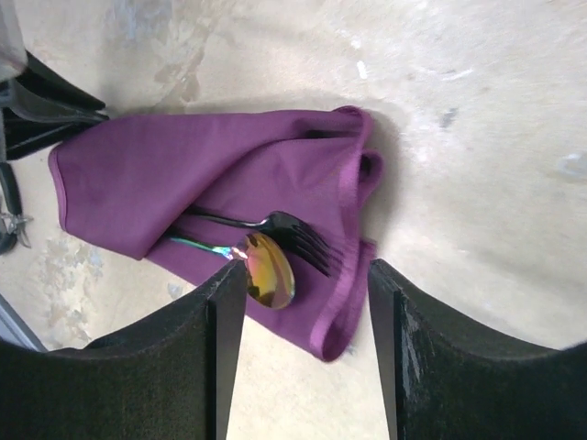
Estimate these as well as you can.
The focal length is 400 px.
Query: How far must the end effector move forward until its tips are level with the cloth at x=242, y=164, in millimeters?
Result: Approx. 101 millimeters.
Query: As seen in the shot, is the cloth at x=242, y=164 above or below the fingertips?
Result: The cloth at x=242, y=164 appears above the fingertips in the shot.
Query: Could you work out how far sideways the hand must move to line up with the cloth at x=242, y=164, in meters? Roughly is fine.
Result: I'd say 0.04 meters left.
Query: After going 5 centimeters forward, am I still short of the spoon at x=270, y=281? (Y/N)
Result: N
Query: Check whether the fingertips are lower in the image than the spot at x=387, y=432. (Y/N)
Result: N.
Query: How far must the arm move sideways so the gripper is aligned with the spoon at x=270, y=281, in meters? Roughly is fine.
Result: 0.02 meters left.
